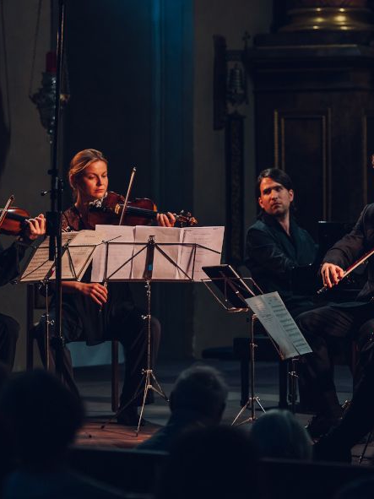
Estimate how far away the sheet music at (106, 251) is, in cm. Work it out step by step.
Opposite edges: (114, 225), (109, 281)
True size ≈ 27.1 cm
Size in pixels = sqrt((114 - 109)^2 + (281 - 225)^2) = 56 px
Focal length ≈ 1860 px
Depth = focal length * true size / size in pixels = 1860 * 27.1 / 56 = 900.1 cm
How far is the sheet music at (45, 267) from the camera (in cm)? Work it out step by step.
Opposite edges: (18, 279), (100, 240)
True size ≈ 43.7 cm
Size in pixels = sqrt((100 - 18)^2 + (279 - 240)^2) = 91 px
Depth = focal length * true size / size in pixels = 1860 * 43.7 / 91 = 893.2 cm
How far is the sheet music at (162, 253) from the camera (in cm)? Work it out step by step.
Opposite edges: (159, 227), (159, 281)
True size ≈ 26.1 cm
Size in pixels = 281 - 227 = 54 px
Depth = focal length * true size / size in pixels = 1860 * 26.1 / 54 = 899.0 cm
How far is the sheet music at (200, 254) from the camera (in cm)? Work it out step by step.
Opposite edges: (202, 226), (202, 281)
True size ≈ 26.5 cm
Size in pixels = 281 - 226 = 55 px
Depth = focal length * true size / size in pixels = 1860 * 26.5 / 55 = 896.2 cm
